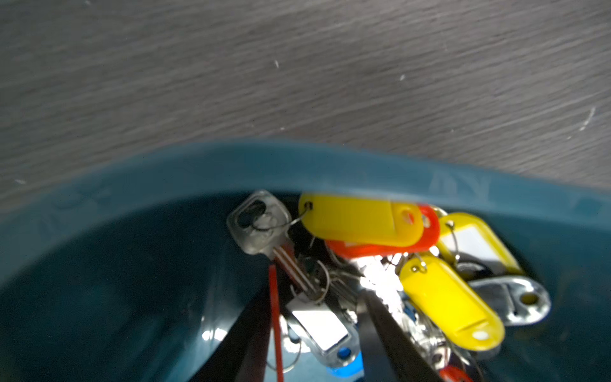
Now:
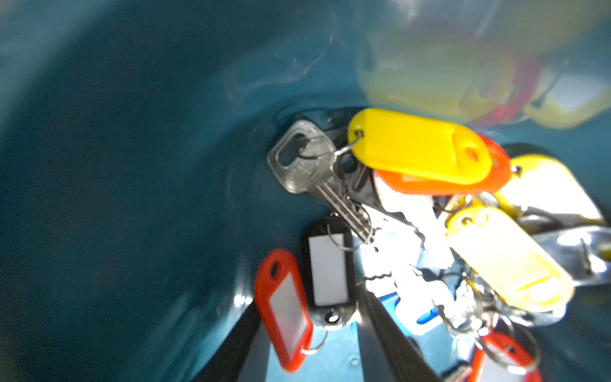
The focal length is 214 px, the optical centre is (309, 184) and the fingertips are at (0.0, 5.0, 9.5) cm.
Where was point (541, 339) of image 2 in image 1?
[486, 372]
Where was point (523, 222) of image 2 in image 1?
[460, 269]
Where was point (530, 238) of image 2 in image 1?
[466, 284]
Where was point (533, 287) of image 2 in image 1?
[473, 327]
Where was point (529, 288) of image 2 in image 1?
[470, 328]
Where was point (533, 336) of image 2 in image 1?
[480, 369]
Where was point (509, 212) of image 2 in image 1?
[448, 259]
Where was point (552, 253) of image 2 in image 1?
[484, 298]
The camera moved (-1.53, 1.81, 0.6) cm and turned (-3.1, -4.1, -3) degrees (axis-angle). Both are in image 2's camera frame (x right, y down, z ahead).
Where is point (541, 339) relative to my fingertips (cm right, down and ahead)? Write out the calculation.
Match in image 1: (486, 372)
Lens distortion: small
Without the rotation = (486, 372) rotated by (3.1, 4.1, 3) degrees = (494, 372)
Disparity in x = 494 − 541 = -47 px
Pixels from centre = 494 − 309 = 185 px
Depth = (focal length × move right − pixels from centre × move ahead) ÷ disparity = (214 × (-1.53) − 185 × 0.6) ÷ (-47) = (-327.42 − 111) ÷ (-47) = -438.42 ÷ (-47) = 9.3 cm
Right of the camera ≈ 10.1 cm
Down from the camera ≈ 6.4 cm
Offset = (right, down, depth) − fingertips = (10.1, 6.4, 9.3) − (0.0, 5.0, 9.5) = (10.1, 1.4, -0.2) cm
Would the fingertips close on that exact spot? no
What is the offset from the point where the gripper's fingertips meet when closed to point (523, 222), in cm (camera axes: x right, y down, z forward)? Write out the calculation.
Match in image 1: (460, 269)
Lens distortion: small
Without the rotation = (460, 269) rotated by (3.1, 4.1, 3) degrees = (476, 268)
Disparity in x = 476 − 523 = -47 px
Pixels from centre = 476 − 309 = 167 px
Depth = (focal length × move right − pixels from centre × move ahead) ÷ disparity = (214 × (-1.53) − 167 × 0.6) ÷ (-47) = (-327.42 − 100.2) ÷ (-47) = -427.62 ÷ (-47) = 9.1 cm
Right of the camera = (x − centre x) × depth ÷ focal length = (523 − 309) × 9.1 ÷ 214 = 9.1 cm
Down from the camera = (y − centre y) × depth ÷ focal length = (222 − 184) × 9.1 ÷ 214 = 1.6 cm
Offset = (right, down, depth) − fingertips = (9.1, 1.6, 9.1) − (0.0, 5.0, 9.5) = (9.1, -3.4, -0.4) cm
Would the fingertips close on that exact spot? no
